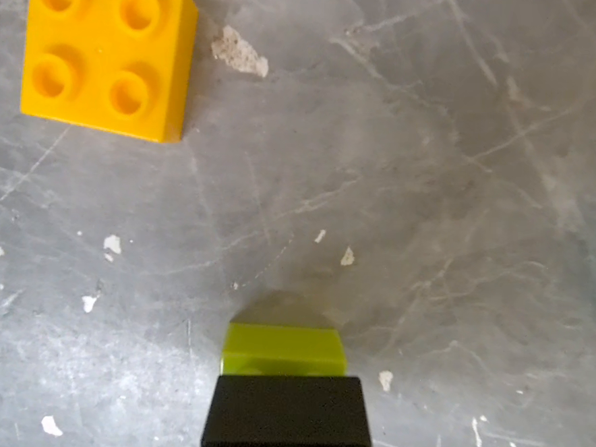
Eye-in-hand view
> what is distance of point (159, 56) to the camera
The depth is 99 mm.
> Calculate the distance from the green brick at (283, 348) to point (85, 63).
About 78 mm.
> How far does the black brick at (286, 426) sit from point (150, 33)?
Best guess: 78 mm.
